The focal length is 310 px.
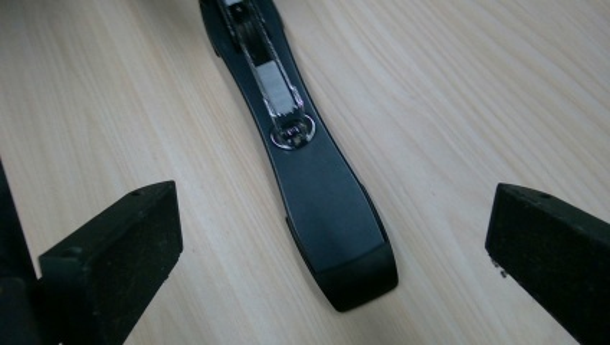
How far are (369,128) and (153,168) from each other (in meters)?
0.148

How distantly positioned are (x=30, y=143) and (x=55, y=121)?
2.2 cm

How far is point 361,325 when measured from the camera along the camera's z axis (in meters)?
0.176

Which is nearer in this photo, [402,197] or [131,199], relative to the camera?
[131,199]

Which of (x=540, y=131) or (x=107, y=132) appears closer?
(x=540, y=131)

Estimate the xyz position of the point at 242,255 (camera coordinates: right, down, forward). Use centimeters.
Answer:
(-3.8, 5.1, 19.2)

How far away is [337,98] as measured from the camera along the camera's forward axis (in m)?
0.215

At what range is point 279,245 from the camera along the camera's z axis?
0.629ft

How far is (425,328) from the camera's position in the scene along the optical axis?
17.3 centimetres

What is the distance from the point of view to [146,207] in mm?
76

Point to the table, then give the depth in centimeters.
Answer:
[466, 108], 20.5 centimeters

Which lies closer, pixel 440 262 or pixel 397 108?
pixel 440 262

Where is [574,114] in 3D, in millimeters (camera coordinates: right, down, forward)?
(173, -37, 198)

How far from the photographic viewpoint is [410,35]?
8.77 inches

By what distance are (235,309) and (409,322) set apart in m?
0.100

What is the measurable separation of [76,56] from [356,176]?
0.768 feet

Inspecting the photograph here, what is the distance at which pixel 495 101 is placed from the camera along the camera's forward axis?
20.5 cm

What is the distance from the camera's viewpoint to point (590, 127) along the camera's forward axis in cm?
19.5
